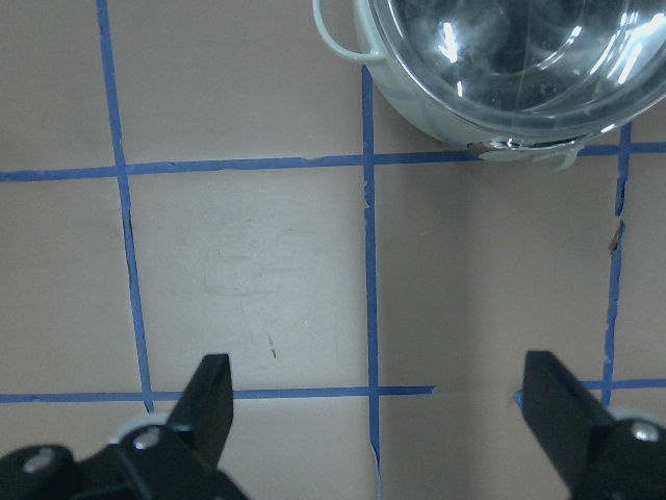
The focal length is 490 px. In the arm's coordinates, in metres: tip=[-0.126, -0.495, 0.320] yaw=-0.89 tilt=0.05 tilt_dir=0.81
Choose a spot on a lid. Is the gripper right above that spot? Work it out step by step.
Lid: pixel (528, 68)
Where the gripper would land: (363, 236)
Gap right in the image ≈ 0.134 m
Gap up in the image ≈ 0.143 m
Image right, in the arm's axes = (cos(yaw), sin(yaw)) = (cos(-0.89), sin(-0.89)) = (0.629, -0.777)
Image up, in the arm's axes = (-sin(yaw), cos(yaw)) = (0.777, 0.629)
Move = gap right * image right + gap up * image up = 0.134 * (0.629, -0.777) + 0.143 * (0.777, 0.629) = (0.195, -0.014) m
Target = tip + move = (-0.126, -0.495) + (0.195, -0.014) = (0.069, -0.509) m
Length of the move = sqrt(0.195^2 + (-0.014)^2) = 0.196 m
Lined up (within 0.02 m)? 0.196 >= 0.02, so no
